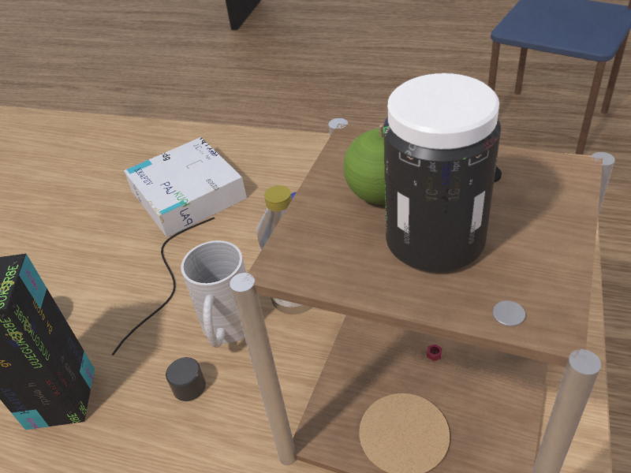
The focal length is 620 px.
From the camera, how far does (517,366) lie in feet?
2.273

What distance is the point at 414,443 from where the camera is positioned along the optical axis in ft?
2.079

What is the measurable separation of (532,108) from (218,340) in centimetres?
238.0

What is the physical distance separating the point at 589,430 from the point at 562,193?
0.289m

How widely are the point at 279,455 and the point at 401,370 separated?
0.168m

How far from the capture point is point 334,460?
633mm

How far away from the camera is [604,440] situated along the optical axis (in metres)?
0.632

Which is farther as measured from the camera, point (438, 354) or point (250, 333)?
point (438, 354)

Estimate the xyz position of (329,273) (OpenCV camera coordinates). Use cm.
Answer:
(1.0, 2.8, 45.9)

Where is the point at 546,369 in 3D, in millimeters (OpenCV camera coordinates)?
(257, 148, 686)

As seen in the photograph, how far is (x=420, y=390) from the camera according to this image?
2.237 ft

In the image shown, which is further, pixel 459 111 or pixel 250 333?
pixel 250 333

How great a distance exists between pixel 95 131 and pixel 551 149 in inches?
76.03

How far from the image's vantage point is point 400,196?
41.1 centimetres

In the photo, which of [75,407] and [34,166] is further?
[34,166]

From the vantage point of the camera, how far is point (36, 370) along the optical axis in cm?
63.1

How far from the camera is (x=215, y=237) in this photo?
35.81 inches

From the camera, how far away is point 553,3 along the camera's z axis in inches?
95.69

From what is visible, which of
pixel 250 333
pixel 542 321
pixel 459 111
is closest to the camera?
pixel 459 111

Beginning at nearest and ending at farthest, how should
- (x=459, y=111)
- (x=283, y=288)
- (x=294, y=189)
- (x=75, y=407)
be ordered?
(x=459, y=111) → (x=283, y=288) → (x=75, y=407) → (x=294, y=189)

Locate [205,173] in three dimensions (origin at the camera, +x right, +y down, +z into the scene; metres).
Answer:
(-0.170, -0.098, 0.953)

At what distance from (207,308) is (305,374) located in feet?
0.460

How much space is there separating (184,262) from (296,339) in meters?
0.168
